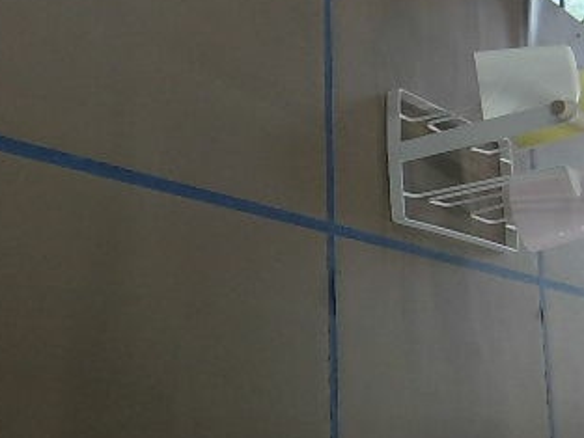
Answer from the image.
Along the viewing direction, how far away is point x=383, y=433? Answer in a sentence. Answer: I'd say 768 millimetres.
Estimate the distance between the camera and point x=187, y=200. Answer in a sentence. Answer: The depth is 626 millimetres.
Roughly how far is point x=92, y=200 from point x=139, y=38 in the actual scene? Tell me briefly. Answer: Close to 131 millimetres.
Now find how far point x=142, y=273 is from point x=383, y=433. Answer in a sentence. Answer: I'd say 299 millimetres.
Estimate depth: point x=139, y=38. Answer in a sentence. Answer: It's 614 millimetres away.
